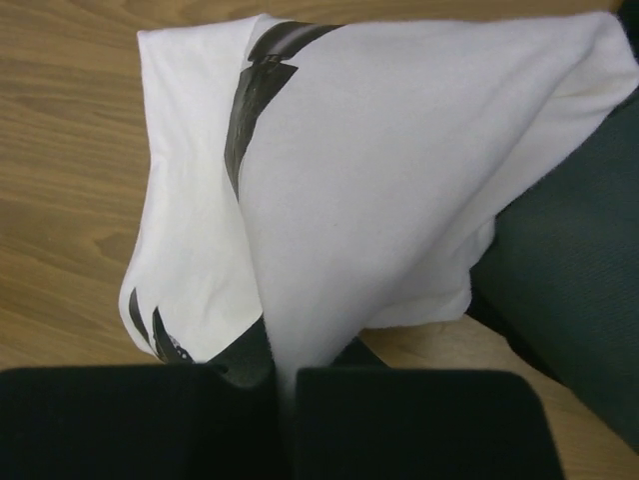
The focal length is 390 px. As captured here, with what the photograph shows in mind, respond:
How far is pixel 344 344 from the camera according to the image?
0.295 ft

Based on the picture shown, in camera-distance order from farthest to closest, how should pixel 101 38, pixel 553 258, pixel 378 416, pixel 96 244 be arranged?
pixel 96 244 > pixel 101 38 > pixel 553 258 > pixel 378 416

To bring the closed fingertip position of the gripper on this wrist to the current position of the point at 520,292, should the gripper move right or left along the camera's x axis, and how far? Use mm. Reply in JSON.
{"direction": "right", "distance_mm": 77}

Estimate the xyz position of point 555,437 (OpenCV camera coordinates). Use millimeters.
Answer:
(143, 120, 238)

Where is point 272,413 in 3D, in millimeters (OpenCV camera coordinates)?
(-7, 23, 52)

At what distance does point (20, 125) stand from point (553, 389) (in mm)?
422

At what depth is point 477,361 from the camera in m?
0.24

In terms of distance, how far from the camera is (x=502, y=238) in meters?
0.14

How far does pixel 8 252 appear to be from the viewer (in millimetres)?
331

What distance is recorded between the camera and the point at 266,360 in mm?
80

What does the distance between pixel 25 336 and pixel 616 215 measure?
42.9 cm

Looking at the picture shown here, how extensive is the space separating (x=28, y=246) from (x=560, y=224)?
1.240ft

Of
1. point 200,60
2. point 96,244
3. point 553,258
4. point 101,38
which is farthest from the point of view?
point 96,244

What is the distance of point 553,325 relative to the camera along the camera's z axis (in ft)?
0.44

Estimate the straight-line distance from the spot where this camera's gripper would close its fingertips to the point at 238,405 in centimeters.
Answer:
10.4

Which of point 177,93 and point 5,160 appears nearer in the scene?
point 177,93

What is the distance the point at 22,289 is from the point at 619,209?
41.4cm

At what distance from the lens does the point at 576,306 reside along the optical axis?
127 millimetres

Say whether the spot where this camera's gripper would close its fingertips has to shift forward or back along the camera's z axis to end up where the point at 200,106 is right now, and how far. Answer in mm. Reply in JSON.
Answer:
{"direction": "forward", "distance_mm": 82}

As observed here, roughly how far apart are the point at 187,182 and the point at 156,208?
0.03 metres

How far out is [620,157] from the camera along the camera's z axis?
12.5cm

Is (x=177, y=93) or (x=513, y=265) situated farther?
(x=177, y=93)

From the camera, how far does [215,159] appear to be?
22.7 cm

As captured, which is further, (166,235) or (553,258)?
(166,235)

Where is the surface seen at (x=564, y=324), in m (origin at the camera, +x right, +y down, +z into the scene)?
(0.082, 0.028, 0.131)

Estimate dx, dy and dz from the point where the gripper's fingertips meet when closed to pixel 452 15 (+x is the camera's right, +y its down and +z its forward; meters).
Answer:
(0.077, -0.143, 0.062)

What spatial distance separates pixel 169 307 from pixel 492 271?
0.17 metres
